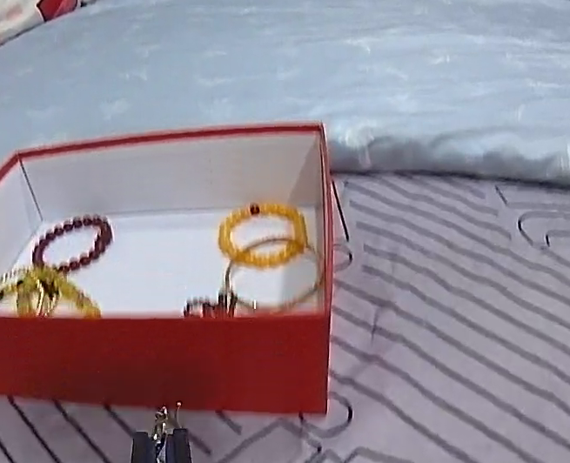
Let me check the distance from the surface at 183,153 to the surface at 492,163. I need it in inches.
about 9.3 inches
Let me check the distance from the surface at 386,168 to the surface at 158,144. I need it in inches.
about 6.8 inches
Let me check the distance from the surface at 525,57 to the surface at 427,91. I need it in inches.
about 8.6 inches
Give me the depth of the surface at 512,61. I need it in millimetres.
about 577 millimetres
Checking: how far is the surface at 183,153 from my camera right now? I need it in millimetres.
about 372 millimetres
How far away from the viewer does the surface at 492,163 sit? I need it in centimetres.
about 40.4 centimetres
